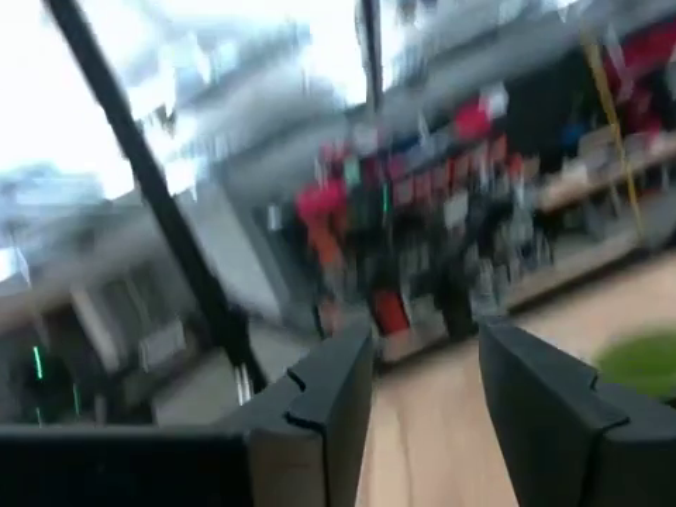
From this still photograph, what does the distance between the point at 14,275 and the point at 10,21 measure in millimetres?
2024

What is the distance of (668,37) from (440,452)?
4.06 metres

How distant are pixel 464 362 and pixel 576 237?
2.56 m

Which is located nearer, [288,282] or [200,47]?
[200,47]

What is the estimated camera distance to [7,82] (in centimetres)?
298.2

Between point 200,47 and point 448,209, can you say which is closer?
point 448,209

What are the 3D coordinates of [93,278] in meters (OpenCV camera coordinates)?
(-2.037, 0.207, 3.988)

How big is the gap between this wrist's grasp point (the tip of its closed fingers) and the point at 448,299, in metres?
0.65

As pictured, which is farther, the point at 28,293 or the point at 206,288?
the point at 28,293

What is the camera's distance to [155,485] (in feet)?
0.12

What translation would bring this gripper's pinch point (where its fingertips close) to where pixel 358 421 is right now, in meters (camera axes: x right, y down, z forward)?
(-0.017, 0.012, -0.025)

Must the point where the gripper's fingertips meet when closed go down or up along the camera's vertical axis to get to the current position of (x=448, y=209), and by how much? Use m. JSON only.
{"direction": "up", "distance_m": 0.099}

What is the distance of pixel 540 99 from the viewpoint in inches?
136.91

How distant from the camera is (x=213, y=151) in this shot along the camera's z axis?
380.4cm

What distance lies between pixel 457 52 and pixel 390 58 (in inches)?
20.84

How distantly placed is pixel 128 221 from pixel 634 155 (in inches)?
148.04

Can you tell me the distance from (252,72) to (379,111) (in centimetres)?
104.8

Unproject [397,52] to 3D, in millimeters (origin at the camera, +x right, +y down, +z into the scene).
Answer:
(481, -1590, 3560)

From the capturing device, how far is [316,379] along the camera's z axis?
7.2cm

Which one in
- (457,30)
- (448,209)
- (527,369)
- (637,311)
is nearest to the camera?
(527,369)

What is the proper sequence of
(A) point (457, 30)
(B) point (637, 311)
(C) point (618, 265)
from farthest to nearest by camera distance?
(A) point (457, 30), (C) point (618, 265), (B) point (637, 311)

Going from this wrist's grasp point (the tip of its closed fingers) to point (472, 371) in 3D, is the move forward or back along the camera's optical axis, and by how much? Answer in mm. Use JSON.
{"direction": "forward", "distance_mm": 523}

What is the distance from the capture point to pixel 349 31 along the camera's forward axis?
3.55 m

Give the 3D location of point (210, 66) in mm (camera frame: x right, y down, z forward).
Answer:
(-918, -1360, 3393)

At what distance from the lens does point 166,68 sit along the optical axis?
3.29m

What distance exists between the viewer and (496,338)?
87mm

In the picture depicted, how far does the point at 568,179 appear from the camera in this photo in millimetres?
2493
